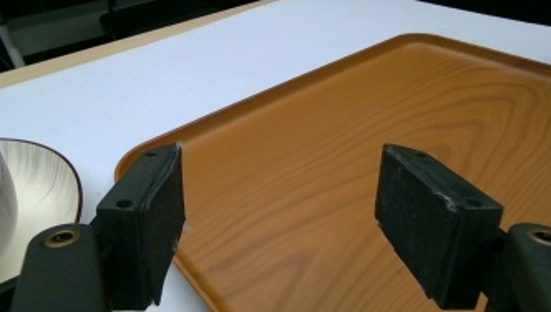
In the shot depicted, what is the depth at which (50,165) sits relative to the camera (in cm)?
21.7

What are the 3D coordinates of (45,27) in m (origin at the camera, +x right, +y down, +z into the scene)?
(-0.905, -0.507, 1.385)

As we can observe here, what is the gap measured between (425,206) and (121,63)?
1.307ft

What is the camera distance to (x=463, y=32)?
46.6 cm

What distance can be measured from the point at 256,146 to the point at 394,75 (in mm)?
177

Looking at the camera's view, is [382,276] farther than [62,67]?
No

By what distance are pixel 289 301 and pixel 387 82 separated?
0.25 meters

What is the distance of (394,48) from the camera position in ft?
1.35

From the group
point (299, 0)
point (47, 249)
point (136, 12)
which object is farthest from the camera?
point (136, 12)

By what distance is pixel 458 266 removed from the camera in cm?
7.6

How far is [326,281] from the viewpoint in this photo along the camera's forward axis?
178 millimetres

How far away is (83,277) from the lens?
58 mm

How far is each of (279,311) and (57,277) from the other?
12.5 cm

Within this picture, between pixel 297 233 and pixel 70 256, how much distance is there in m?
0.15

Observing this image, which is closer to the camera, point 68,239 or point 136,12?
point 68,239

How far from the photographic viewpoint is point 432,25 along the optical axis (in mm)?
489

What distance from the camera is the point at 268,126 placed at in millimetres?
289

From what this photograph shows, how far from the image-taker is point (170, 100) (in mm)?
335

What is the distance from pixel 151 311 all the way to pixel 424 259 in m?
0.14

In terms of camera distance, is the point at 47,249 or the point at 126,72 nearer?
the point at 47,249

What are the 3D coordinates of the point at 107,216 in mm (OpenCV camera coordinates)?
(-34, 12, 71)

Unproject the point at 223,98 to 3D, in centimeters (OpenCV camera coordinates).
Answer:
(-4.9, -5.3, 33.6)

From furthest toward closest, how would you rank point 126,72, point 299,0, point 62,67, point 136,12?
point 136,12, point 299,0, point 62,67, point 126,72
